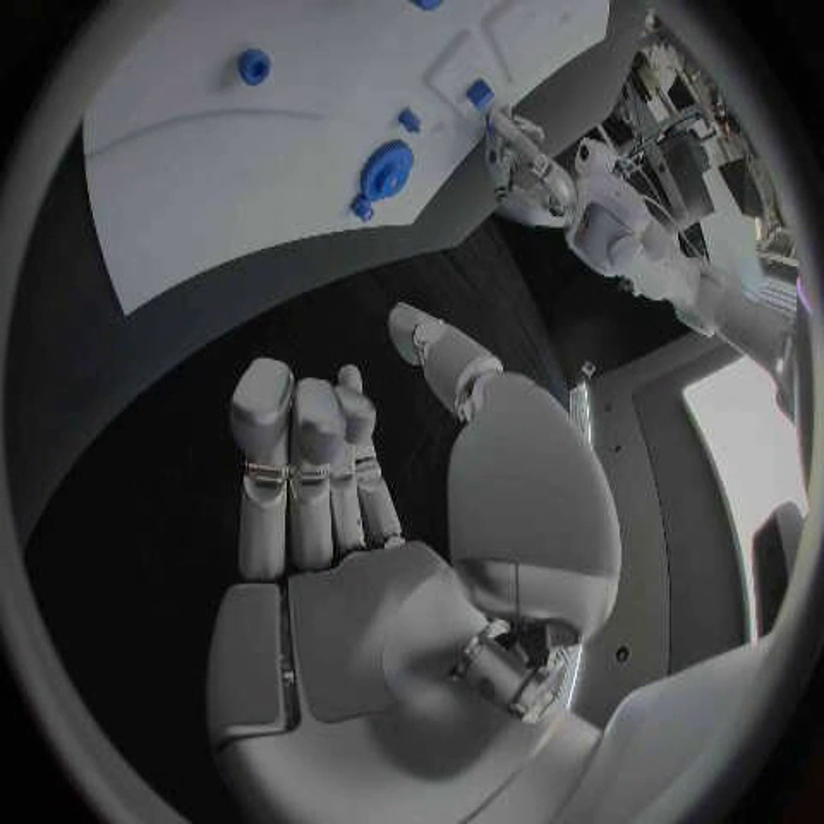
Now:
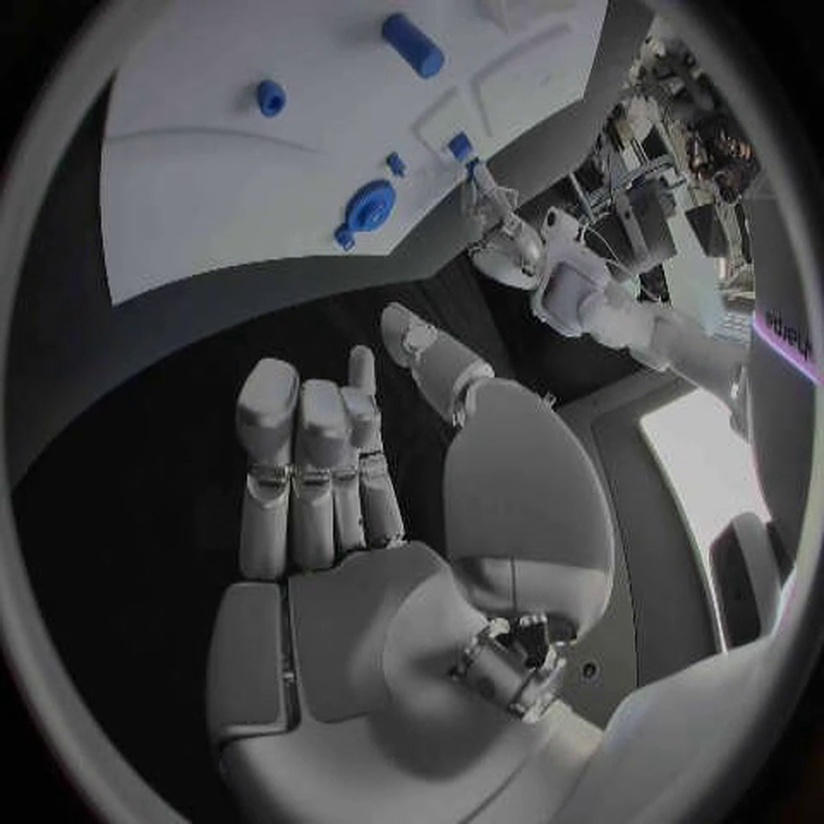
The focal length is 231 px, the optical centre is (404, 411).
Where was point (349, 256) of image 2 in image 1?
[370, 228]
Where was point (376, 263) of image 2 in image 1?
[401, 233]
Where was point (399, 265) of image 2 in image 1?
[426, 233]
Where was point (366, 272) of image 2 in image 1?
[391, 244]
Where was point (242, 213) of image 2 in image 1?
[245, 197]
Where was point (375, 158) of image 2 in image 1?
[386, 117]
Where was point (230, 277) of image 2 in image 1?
[243, 267]
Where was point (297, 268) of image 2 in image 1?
[315, 248]
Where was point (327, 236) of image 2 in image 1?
[342, 208]
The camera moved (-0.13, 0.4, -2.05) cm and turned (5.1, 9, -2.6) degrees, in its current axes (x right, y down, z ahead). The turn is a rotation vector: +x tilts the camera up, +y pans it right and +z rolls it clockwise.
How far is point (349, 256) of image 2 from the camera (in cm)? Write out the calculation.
In image 1: (370, 228)
Lens distortion: too large to triangulate
Estimated depth: about 31.8 cm
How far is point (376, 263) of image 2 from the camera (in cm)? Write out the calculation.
In image 1: (401, 233)
Lens distortion: too large to triangulate
Estimated depth: about 40.9 cm
